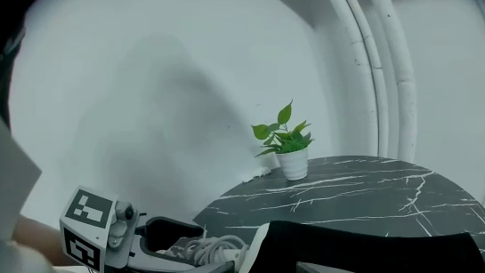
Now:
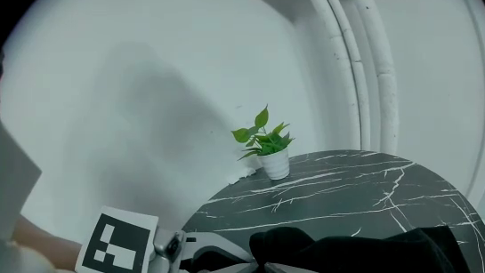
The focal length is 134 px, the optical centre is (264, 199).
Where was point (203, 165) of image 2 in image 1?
[218, 160]
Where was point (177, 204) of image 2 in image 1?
[188, 197]
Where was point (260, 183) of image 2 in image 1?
[275, 183]
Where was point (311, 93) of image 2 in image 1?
[330, 98]
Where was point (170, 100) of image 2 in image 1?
[190, 92]
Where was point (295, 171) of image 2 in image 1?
[313, 173]
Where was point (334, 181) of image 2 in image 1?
[355, 185]
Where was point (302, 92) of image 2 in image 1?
[320, 96]
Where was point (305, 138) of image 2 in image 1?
[322, 142]
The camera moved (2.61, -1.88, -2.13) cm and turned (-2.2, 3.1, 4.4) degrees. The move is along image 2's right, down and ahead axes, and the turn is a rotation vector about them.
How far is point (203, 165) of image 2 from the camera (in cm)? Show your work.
Same point in image 1: (218, 160)
Lens distortion: small
Without the rotation = (218, 160) rotated by (2.2, -3.1, -4.4) degrees = (206, 158)
Disparity in y = 158 - 165 = -7 px, too small to triangulate
Depth by eye ≈ 49.2 cm
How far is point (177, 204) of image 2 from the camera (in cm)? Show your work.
Same point in image 1: (188, 197)
Lens distortion: too large to triangulate
Depth by eye ≈ 46.3 cm
